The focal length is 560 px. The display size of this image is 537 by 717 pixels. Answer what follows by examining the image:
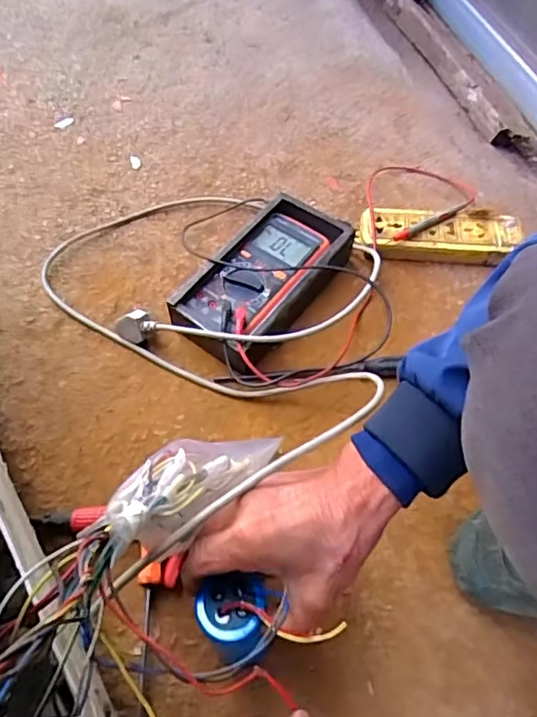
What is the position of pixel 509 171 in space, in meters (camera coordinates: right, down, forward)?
(0.362, -0.282, 0.828)

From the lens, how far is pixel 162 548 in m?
0.380

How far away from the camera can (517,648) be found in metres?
0.481

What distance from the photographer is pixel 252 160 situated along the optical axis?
75.6 cm

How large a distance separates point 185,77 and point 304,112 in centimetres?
21.0

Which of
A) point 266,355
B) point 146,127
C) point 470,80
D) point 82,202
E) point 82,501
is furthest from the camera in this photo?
point 470,80

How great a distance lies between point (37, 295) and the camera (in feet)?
2.072

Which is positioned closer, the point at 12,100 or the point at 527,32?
the point at 12,100

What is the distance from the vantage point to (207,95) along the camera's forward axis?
2.718 feet

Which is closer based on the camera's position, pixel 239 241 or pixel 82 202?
pixel 239 241

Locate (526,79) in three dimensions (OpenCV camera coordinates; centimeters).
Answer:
(44.6, -48.1, 93.6)

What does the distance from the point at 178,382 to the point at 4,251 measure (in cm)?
28.8

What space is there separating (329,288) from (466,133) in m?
0.431

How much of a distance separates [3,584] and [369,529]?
0.896 ft

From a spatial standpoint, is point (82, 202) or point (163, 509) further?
point (82, 202)

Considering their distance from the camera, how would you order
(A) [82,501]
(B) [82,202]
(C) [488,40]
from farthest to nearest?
(C) [488,40] > (B) [82,202] > (A) [82,501]

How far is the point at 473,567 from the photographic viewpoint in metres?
0.475

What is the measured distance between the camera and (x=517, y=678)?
473mm

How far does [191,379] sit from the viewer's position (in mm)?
578

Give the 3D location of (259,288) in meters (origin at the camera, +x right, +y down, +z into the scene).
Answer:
(-0.010, -0.075, 0.590)

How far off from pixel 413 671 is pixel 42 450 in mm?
372

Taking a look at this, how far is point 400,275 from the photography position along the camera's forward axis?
0.658 m

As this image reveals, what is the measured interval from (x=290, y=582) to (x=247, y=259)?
342 millimetres
